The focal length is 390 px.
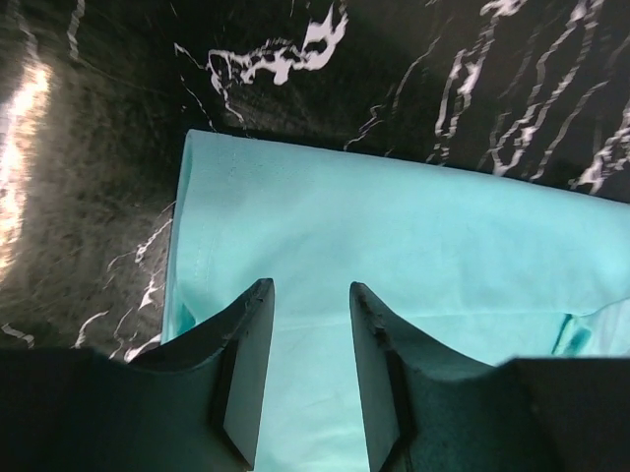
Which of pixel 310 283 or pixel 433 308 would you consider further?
pixel 433 308

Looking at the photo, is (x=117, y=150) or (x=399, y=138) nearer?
(x=117, y=150)

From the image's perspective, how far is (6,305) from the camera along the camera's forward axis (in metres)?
0.166

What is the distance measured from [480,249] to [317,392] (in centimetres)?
15.6

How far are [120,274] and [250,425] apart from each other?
0.113 meters

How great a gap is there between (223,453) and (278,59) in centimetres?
15.2

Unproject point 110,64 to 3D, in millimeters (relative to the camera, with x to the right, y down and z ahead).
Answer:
(-78, -66, 144)

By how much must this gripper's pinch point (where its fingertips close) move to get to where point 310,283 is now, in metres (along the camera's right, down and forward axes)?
(-0.002, 0.007, 0.076)

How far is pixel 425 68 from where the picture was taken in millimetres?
197

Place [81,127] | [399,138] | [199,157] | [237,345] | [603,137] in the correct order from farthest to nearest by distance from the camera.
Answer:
1. [603,137]
2. [399,138]
3. [199,157]
4. [81,127]
5. [237,345]

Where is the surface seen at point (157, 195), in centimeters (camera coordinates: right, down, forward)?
(-7.1, -2.0, 17.1)

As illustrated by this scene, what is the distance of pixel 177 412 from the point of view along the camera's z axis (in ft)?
0.172

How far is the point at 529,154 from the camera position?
0.837 feet

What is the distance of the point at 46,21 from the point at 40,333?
0.437ft

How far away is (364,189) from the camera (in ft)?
0.693

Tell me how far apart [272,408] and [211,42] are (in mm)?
225

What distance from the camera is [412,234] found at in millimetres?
241

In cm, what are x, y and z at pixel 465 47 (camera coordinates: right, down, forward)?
(7.9, -10.2, 20.1)

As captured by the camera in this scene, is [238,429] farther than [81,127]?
No

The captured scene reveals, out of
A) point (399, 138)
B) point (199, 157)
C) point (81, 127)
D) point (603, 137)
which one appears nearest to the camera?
point (81, 127)

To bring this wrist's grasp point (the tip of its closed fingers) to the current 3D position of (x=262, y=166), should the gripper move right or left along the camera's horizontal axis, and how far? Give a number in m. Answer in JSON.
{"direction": "left", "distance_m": 0.024}

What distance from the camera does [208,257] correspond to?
19.2 cm

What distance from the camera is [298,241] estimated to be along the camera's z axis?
0.687 ft

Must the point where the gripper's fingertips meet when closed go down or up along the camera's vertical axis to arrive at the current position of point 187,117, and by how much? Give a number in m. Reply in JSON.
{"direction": "up", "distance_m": 0.071}

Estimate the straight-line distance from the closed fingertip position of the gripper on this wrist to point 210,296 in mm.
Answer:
75

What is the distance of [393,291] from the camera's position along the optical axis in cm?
25.7
